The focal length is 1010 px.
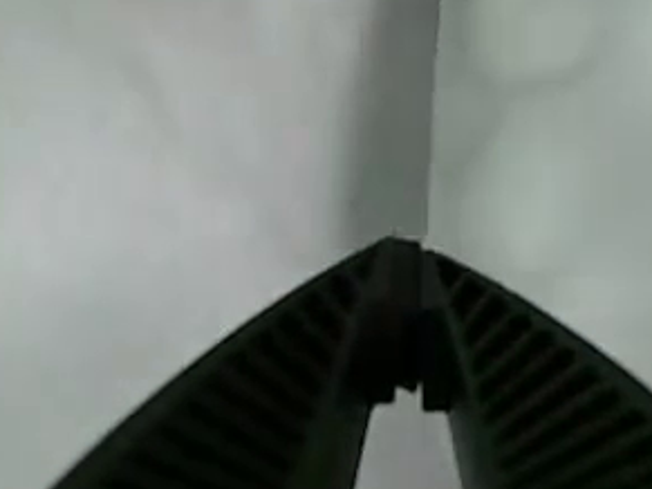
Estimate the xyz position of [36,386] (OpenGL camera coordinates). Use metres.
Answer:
(-0.055, -0.027, -0.211)

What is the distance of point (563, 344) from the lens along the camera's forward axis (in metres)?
0.110

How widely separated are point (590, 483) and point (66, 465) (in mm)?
148

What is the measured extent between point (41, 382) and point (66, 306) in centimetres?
1.6

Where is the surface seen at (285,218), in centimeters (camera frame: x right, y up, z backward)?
(-0.8, 0.5, -19.9)

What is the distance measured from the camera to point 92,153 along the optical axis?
197 mm

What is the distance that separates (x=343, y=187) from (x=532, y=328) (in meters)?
0.089

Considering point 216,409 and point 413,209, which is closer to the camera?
point 216,409

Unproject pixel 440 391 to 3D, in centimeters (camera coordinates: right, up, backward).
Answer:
(1.3, -1.7, -11.9)

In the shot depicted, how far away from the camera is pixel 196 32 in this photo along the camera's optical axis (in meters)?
0.190

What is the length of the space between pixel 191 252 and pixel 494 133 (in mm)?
63

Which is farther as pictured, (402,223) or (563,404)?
(402,223)

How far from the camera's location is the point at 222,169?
7.75 inches

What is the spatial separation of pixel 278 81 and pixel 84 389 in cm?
7.2

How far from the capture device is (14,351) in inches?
8.22

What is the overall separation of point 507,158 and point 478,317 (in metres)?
0.080

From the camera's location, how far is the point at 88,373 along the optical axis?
210 mm

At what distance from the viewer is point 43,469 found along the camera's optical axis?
216 millimetres

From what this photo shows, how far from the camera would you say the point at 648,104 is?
0.188 meters

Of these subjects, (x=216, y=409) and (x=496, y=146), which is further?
(x=496, y=146)

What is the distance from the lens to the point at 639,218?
0.193 m
